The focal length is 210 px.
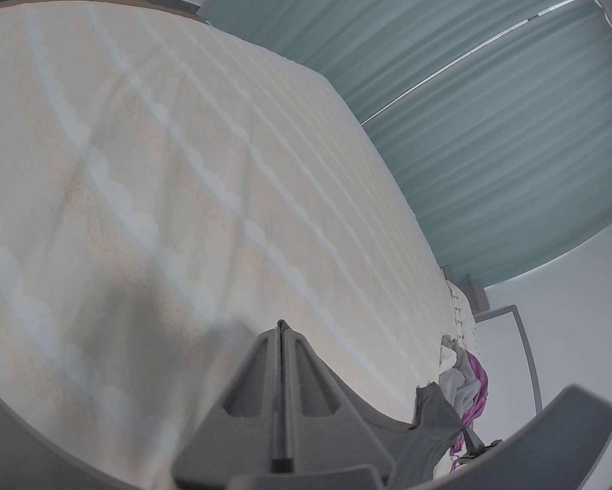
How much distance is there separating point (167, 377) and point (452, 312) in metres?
1.425

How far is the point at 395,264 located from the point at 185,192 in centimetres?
45.1

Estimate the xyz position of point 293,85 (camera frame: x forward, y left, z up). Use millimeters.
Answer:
(446, 22, 400)

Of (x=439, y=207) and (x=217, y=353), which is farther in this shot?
(x=439, y=207)

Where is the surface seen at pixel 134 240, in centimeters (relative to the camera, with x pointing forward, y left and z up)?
(10.0, 10.0, 0.1)

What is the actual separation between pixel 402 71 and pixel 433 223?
109.3 cm

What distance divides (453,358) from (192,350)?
74.9cm

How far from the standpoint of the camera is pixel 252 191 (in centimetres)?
19.6

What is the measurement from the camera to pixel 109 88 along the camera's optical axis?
0.328 feet

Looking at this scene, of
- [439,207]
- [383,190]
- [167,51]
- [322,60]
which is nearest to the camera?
[167,51]

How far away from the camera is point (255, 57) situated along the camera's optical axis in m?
0.348

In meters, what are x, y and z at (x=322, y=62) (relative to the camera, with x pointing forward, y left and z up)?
(1.132, -0.144, 1.222)

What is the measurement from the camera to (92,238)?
81mm

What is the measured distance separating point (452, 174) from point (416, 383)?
1.416 metres

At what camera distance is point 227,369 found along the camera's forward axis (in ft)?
0.396

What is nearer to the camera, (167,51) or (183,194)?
(183,194)

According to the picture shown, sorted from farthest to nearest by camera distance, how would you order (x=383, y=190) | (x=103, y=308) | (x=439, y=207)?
1. (x=439, y=207)
2. (x=383, y=190)
3. (x=103, y=308)

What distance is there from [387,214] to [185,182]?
0.568 m

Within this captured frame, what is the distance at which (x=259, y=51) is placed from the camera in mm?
387

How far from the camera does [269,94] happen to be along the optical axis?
314mm

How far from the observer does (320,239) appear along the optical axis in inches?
10.20

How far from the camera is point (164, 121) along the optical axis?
0.138 metres

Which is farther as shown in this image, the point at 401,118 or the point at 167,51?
the point at 401,118
